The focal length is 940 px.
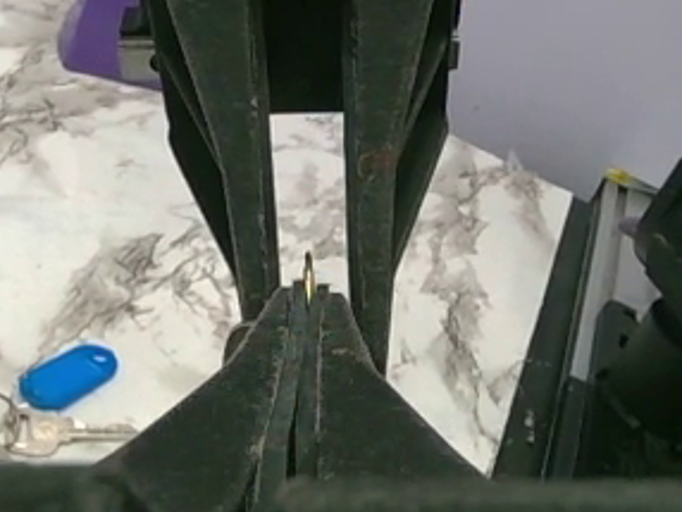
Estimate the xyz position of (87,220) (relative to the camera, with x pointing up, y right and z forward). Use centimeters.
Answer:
(1.9, -13.4, 49.3)

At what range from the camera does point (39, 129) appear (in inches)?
21.51

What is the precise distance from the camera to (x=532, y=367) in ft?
1.727

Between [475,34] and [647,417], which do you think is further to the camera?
[475,34]

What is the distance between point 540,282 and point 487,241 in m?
0.044

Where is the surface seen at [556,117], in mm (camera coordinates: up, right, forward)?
(115, 178, 765)

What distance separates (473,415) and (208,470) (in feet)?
1.339

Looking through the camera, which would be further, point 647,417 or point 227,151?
point 647,417

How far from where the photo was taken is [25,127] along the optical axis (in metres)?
0.543

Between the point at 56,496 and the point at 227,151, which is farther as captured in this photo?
the point at 227,151

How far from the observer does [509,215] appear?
66.5cm

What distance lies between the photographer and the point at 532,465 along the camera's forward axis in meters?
0.461

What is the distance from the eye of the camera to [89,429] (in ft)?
1.256

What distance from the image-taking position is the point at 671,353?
47.3 centimetres

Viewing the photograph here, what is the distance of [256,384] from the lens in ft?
0.342

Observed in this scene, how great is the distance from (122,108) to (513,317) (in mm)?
279

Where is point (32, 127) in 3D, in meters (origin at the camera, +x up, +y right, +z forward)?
(0.076, -0.181, 0.546)

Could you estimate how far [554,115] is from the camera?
2.508 feet

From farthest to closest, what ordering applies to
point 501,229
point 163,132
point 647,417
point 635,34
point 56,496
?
point 635,34
point 501,229
point 163,132
point 647,417
point 56,496

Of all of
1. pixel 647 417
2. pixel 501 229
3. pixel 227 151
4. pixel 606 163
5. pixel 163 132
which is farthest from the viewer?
pixel 606 163

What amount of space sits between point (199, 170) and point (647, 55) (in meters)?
0.609

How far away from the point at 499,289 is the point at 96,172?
0.251 meters
